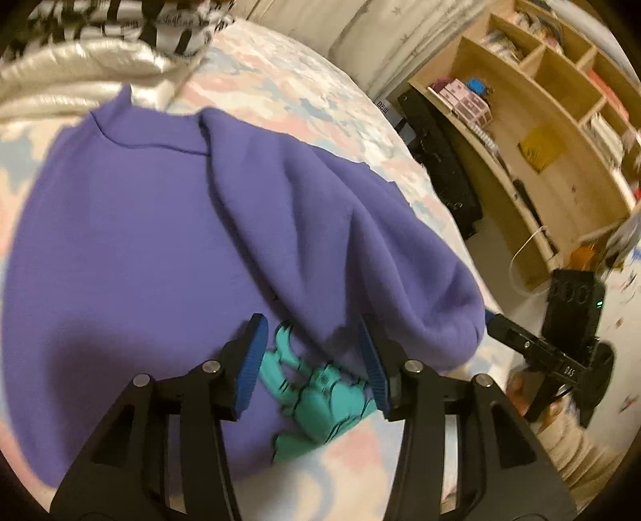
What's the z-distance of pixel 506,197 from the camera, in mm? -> 882 mm
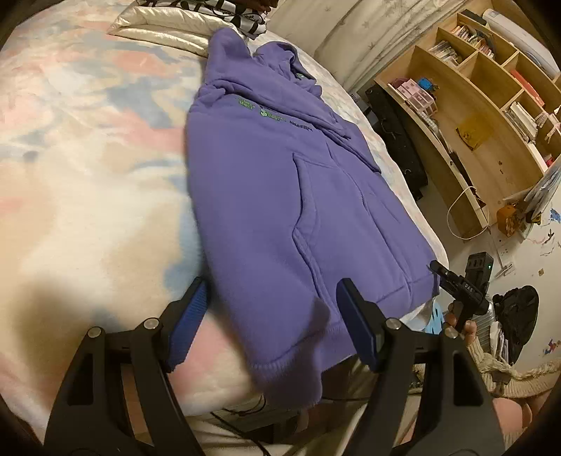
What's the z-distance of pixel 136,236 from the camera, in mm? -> 106 mm
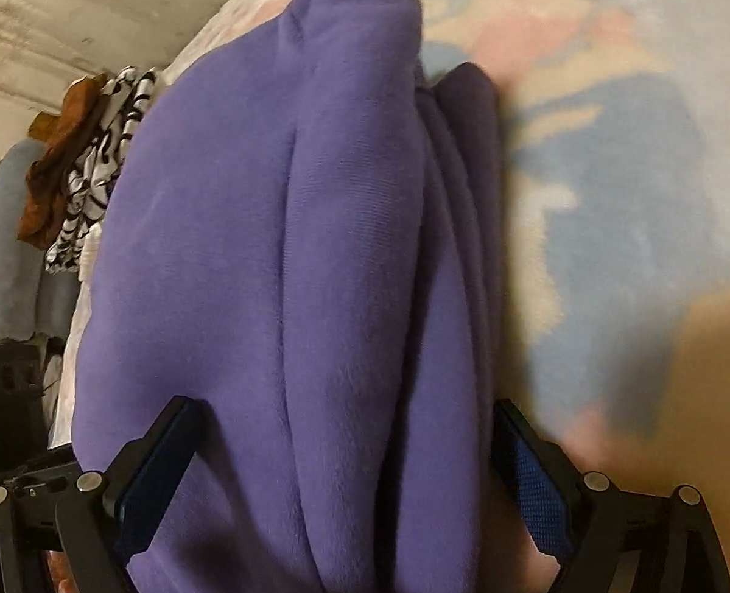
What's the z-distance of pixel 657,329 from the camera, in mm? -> 92 mm
